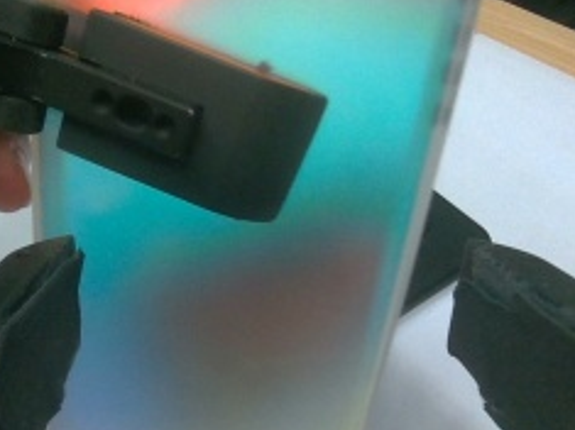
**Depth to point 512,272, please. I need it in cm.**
about 10.0cm

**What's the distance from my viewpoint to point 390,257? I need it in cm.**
about 10.5cm

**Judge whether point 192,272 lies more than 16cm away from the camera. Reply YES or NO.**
NO

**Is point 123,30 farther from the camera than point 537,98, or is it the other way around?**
point 537,98

